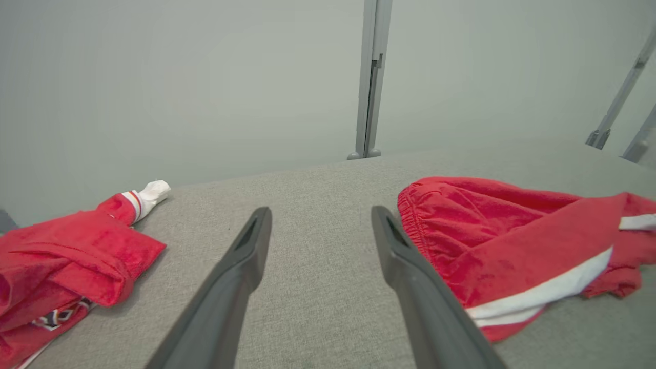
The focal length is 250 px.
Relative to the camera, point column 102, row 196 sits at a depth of 63.5 cm.
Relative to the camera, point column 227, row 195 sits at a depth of 37.0 cm.
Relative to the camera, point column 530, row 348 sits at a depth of 18.8 cm.
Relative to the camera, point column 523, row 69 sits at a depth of 74.9 cm.
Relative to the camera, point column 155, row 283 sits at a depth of 23.7 cm.
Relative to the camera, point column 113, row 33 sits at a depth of 46.9 cm.
